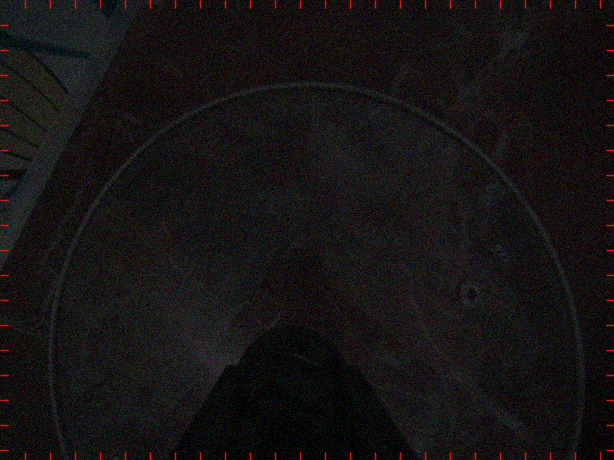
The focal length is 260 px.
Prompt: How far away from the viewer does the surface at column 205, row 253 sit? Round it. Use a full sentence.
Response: The camera sees the surface at column 205, row 253 at a depth of 6 inches.

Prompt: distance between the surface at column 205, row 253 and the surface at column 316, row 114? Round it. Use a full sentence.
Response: The vector from the surface at column 205, row 253 to the surface at column 316, row 114 has a length of 4 inches.

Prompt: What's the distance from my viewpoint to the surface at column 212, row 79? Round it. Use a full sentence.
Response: The surface at column 212, row 79 lies at roughly 6 inches from the camera.

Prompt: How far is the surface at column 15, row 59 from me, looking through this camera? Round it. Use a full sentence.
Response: Along the camera's viewing axis, the surface at column 15, row 59 is 6 inches out.

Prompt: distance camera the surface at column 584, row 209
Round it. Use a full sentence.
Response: From the viewpoint of this photo, the surface at column 584, row 209 is 6 inches away.

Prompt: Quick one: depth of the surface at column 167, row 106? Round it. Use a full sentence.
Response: From where the picture was taken, the surface at column 167, row 106 is about 6 inches away.

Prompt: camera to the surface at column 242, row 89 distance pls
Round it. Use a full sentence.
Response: The surface at column 242, row 89 is at a depth of 6 inches.

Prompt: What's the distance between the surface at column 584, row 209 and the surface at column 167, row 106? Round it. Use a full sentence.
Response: Going straight from the surface at column 584, row 209 to the surface at column 167, row 106 covers 9 inches.

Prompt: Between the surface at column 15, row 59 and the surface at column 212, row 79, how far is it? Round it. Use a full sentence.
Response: The distance of the surface at column 212, row 79 from the surface at column 15, row 59 is about 5 inches.

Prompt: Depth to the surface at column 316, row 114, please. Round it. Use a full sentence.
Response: As far as I can tell, the surface at column 316, row 114 is 6 inches from the camera.

